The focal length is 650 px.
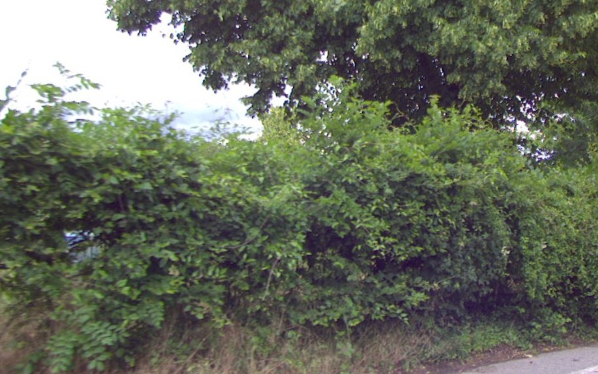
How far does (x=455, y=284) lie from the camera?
587 cm

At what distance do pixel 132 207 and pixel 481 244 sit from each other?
3.34 meters

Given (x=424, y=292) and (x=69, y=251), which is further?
(x=424, y=292)

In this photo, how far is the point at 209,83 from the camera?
1064 centimetres

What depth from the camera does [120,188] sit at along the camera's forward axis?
170 inches

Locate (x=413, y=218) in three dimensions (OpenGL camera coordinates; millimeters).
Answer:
(985, -261, -5461)

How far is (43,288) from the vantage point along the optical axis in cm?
398

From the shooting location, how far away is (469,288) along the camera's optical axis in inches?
242

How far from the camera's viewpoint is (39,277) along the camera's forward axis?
404 cm

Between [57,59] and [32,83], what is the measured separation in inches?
10.2

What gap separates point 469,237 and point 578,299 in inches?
80.6

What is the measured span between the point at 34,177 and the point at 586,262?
17.7ft

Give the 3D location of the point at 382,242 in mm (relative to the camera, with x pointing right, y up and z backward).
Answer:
(715, -460, -5503)

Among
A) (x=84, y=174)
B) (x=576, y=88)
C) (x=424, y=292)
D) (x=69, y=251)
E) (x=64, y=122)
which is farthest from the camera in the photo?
(x=576, y=88)

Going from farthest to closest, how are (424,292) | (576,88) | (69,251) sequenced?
1. (576,88)
2. (424,292)
3. (69,251)

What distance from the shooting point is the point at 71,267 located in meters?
4.31

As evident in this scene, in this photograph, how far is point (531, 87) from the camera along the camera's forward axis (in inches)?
419

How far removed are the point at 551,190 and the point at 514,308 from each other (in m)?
1.28

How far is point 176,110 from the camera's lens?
455cm

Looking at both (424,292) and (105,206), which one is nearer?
(105,206)

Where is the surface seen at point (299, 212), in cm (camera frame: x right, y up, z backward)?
(0, -19, -497)

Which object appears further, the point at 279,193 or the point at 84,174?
the point at 279,193

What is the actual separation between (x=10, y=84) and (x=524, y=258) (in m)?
4.88
